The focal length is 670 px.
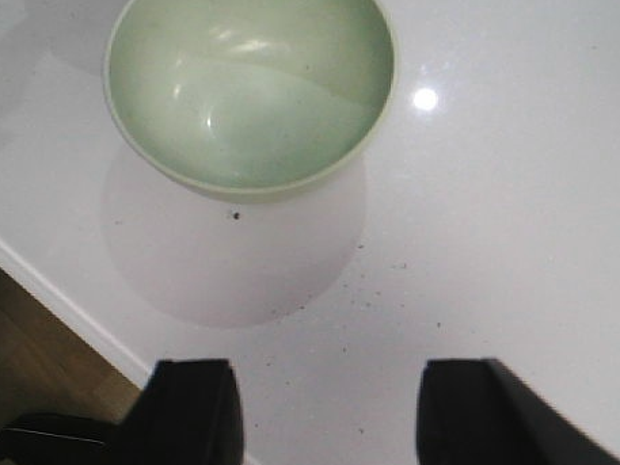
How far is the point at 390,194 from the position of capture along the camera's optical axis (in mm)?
346

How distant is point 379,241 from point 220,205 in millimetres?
83

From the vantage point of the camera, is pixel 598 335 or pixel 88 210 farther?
pixel 88 210

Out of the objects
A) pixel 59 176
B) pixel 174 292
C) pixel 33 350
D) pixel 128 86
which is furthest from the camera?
pixel 33 350

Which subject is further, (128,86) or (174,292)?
(174,292)

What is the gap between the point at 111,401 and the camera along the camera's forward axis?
104.0cm

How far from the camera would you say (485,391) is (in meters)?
0.100

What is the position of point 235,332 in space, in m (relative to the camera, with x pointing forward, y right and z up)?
(0.321, -0.036, -0.048)

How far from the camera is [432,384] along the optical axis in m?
0.104

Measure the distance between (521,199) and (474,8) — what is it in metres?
0.121

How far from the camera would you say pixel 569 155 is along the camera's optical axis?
0.354 meters

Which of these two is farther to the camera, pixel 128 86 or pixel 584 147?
pixel 584 147

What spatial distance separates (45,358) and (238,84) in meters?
0.854

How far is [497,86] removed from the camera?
36.9 centimetres

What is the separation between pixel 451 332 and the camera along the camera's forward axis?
32.1 centimetres

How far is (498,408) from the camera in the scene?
9.5 centimetres

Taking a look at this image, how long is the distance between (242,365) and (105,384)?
807mm

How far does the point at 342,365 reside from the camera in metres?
0.316

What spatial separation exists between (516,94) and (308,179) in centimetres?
15.3

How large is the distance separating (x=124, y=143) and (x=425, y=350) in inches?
7.43

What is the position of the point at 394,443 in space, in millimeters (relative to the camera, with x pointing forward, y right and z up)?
(303, 38, -96)

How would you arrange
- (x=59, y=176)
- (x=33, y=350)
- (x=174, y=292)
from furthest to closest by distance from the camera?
(x=33, y=350) > (x=59, y=176) > (x=174, y=292)

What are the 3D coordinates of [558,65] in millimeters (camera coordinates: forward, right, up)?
(374, 138, 93)
